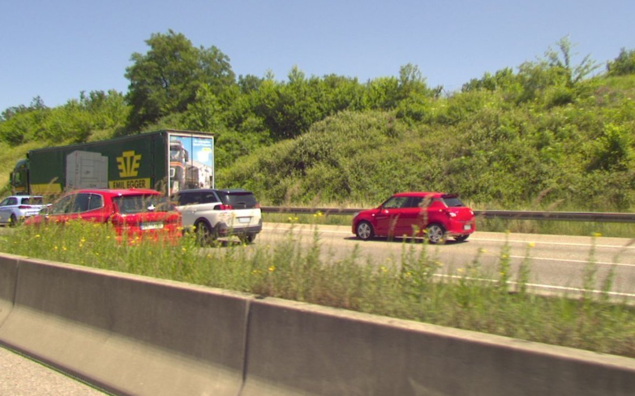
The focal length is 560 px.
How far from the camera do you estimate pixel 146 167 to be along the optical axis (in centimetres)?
2463

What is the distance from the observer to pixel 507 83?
39974 millimetres

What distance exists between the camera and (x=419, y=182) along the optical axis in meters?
28.1

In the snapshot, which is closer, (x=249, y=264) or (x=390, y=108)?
(x=249, y=264)

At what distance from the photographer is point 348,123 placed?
36970 millimetres

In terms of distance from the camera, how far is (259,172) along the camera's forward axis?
3649 cm

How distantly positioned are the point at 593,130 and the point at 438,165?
23.7ft

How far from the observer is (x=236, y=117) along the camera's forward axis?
4441 cm

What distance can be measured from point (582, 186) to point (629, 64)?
16.3 m

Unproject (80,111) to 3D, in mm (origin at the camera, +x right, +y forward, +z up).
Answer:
(-31923, 75373, 11388)

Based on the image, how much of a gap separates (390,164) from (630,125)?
11.6m

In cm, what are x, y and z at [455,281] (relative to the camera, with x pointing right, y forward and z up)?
(245, 1009, -143)

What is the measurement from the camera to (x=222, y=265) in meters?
12.7

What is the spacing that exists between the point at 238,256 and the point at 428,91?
84.5 ft

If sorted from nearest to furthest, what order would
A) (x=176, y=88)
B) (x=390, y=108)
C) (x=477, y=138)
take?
(x=477, y=138) → (x=390, y=108) → (x=176, y=88)

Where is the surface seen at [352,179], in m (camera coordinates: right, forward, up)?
(1.88, 30.81, 0.98)

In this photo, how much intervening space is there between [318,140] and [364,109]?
5.21 m

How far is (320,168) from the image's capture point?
3375 cm

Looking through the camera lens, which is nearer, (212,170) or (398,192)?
(212,170)

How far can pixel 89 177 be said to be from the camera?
2785 cm

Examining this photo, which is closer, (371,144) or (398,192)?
(398,192)

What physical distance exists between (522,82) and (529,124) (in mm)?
9366

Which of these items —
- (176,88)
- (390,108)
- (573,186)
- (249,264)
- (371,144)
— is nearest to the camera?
(249,264)
